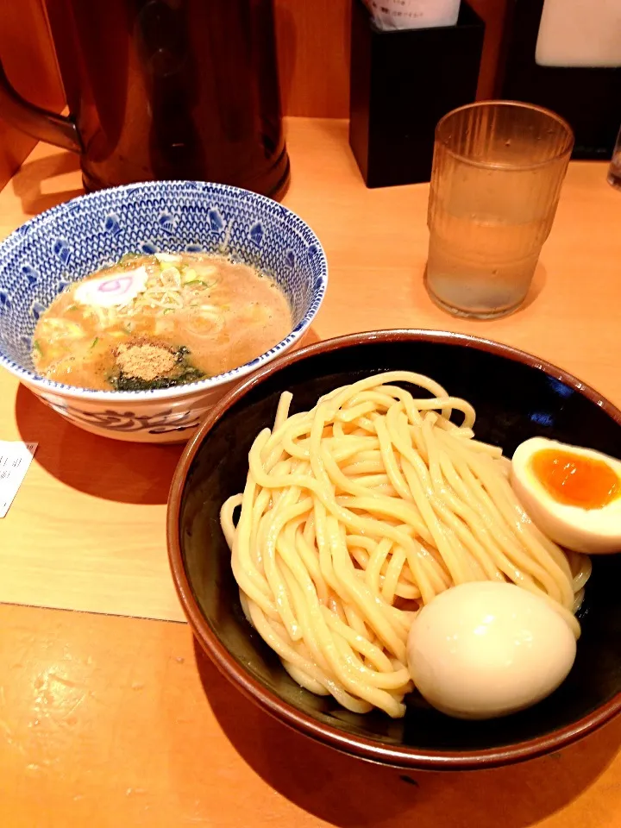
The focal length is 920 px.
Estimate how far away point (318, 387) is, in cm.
36.8
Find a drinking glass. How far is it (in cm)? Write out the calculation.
Position in the image: (492, 203)
Edges: (467, 315), (515, 103)
Span in pixels = √((515 - 467)² + (315 - 103)²) = 217 px
True span ≈ 10.8 cm
Distance = focal length · true span / span in pixels = 920 · 10.8 / 217 = 45.8 cm
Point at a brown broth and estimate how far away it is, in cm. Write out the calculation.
Position in the image: (159, 318)
Edges: (35, 336), (286, 300)
Span in pixels = √((286 - 35)² + (336 - 300)²) = 254 px
True span ≈ 11.9 cm
Distance = focal length · true span / span in pixels = 920 · 11.9 / 254 = 43.1 cm
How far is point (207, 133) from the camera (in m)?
0.473
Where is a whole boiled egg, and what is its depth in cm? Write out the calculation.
Position in the image: (488, 650)
Edges: (407, 655), (574, 642)
Span in pixels = √((574 - 407)² + (655 - 642)²) = 168 px
True span ≈ 5.4 cm
Distance = focal length · true span / span in pixels = 920 · 5.4 / 168 = 29.6 cm
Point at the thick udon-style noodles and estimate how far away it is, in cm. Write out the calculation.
Position in the image: (376, 534)
Edges: (244, 609), (505, 459)
Span in pixels = √((505 - 244)² + (609 - 459)²) = 301 px
True span ≈ 11.0 cm
Distance = focal length · true span / span in pixels = 920 · 11.0 / 301 = 33.6 cm
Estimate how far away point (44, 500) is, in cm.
39.2
